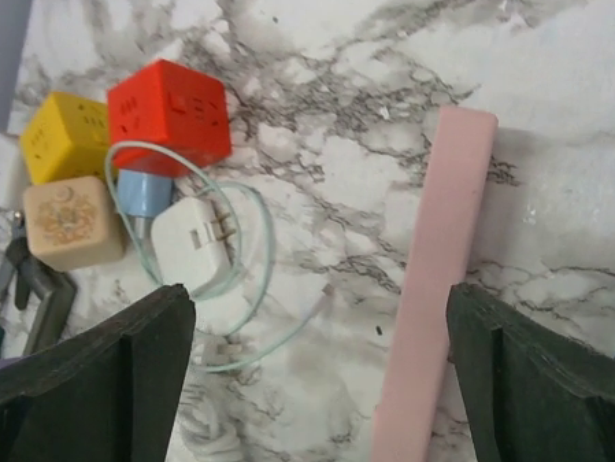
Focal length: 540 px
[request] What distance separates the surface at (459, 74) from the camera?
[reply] 0.290 m
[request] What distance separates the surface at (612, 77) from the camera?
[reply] 0.243 m
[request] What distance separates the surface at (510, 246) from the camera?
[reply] 0.269 m
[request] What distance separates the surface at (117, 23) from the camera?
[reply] 0.488 m
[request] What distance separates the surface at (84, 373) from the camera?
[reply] 0.091 m
